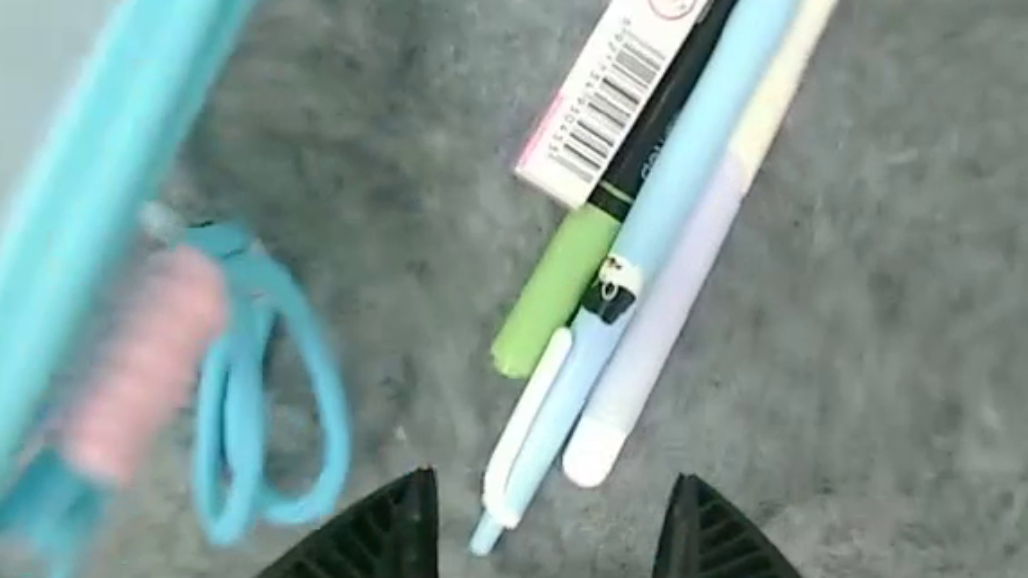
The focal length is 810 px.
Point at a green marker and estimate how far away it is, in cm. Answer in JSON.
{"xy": [577, 246], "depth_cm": 17.7}
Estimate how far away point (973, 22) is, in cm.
17.5
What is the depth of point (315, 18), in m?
0.172
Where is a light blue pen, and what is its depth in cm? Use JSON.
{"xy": [762, 17], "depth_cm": 16.9}
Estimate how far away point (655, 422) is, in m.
0.192
